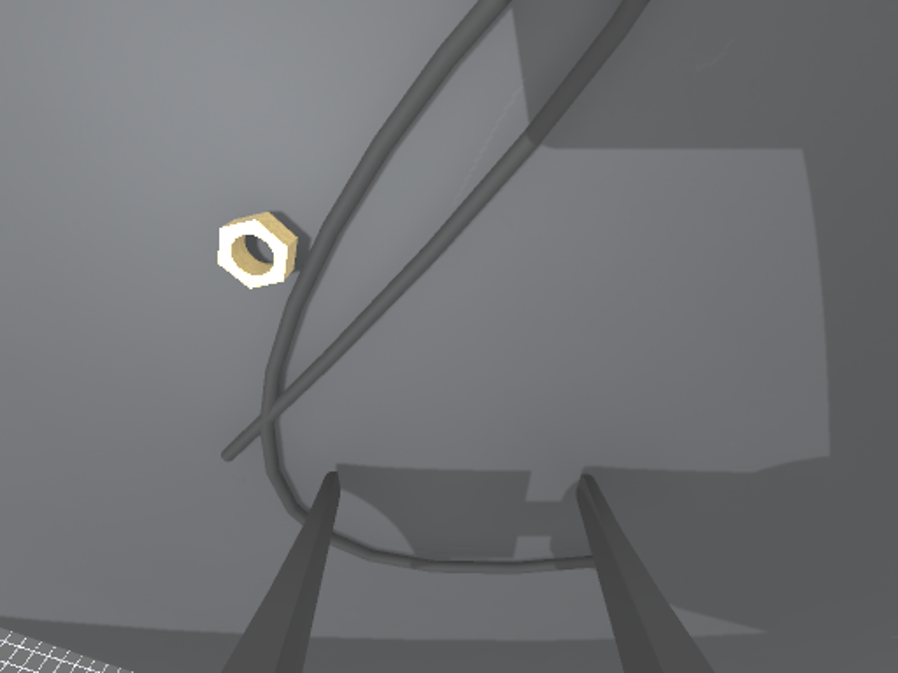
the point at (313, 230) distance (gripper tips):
0.081 m.
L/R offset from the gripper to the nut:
Left 0.045 m.
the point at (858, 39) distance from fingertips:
0.127 m.
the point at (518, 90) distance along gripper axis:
0.006 m.
